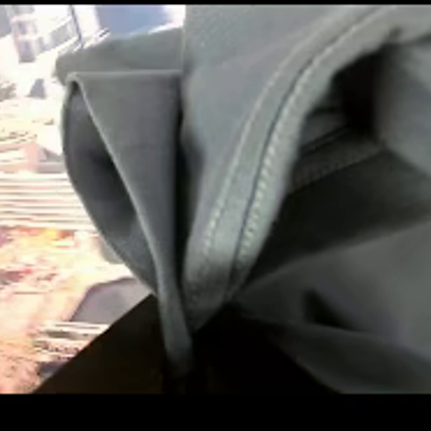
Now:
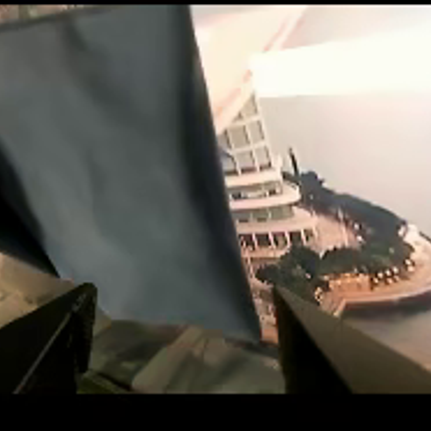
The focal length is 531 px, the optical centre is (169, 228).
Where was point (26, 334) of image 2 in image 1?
on the gripper
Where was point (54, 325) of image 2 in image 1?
on the gripper
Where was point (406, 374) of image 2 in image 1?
on the gripper
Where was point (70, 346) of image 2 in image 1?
on the gripper
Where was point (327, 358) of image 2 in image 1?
on the gripper
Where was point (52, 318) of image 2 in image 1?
on the gripper
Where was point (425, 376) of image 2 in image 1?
on the gripper
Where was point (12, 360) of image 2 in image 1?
on the gripper
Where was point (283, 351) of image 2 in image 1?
on the gripper
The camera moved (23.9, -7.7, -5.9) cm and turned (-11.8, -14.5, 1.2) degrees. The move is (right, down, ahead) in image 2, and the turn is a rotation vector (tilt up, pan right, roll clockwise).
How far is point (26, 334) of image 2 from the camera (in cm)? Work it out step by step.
Same point in image 1: it moves with the camera, so can't triangulate
Depth ≈ 12.3 cm
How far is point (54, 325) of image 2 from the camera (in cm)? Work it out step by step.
Same point in image 1: it moves with the camera, so can't triangulate
Depth ≈ 13.0 cm
